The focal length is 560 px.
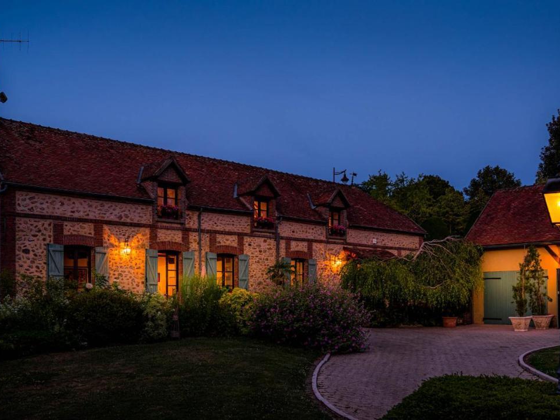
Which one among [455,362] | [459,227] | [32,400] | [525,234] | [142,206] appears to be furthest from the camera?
[459,227]

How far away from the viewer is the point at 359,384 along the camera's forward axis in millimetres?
8944

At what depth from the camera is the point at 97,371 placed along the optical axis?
936 centimetres

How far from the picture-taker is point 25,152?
16.2 meters

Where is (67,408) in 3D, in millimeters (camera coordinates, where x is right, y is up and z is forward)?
(-2727, -2548, 7072)

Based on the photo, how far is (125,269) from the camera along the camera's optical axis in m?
16.4

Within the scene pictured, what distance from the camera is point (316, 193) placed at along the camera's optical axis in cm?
2382

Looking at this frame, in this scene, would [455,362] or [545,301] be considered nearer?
[455,362]

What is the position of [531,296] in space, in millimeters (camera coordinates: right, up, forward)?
(8422, -2888, 18879)

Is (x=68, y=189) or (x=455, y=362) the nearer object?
(x=455, y=362)

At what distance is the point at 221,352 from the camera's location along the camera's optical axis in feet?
36.7

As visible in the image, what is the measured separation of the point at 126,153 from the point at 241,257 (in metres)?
5.44

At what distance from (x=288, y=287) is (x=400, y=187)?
24710mm

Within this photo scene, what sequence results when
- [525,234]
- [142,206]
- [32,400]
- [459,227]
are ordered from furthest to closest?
[459,227], [525,234], [142,206], [32,400]

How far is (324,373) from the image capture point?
10072 mm

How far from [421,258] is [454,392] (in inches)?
570

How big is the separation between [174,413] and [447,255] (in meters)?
14.9

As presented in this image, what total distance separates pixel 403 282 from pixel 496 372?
28.9 ft

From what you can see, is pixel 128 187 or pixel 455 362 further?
pixel 128 187

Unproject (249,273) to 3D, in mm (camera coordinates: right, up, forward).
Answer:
(-1067, -2264, 19666)

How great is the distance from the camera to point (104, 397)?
24.8 feet

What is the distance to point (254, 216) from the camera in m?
20.2

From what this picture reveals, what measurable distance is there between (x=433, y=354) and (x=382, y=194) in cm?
2494
